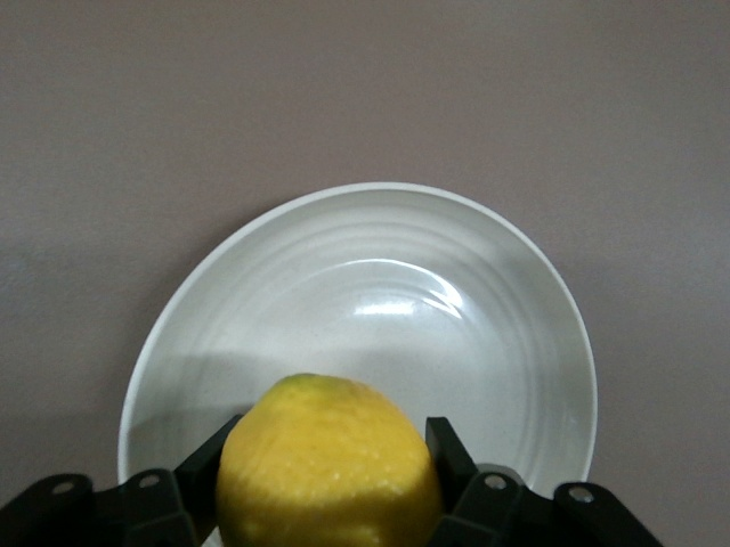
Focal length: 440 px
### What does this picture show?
It shows a yellow lemon between the black fingers of a gripper, in front of a round white dish on a plain surface.

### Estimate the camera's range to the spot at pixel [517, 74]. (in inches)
8.6 inches

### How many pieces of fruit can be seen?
Just one

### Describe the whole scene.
A black gripper holds a yellow lemon at the bottom of the view. Behind the lemon is a round, shiny white dish with light reflecting off its surface. The dish rests on a plain greyish-brown surface.

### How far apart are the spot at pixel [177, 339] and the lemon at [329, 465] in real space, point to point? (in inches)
3.1 inches

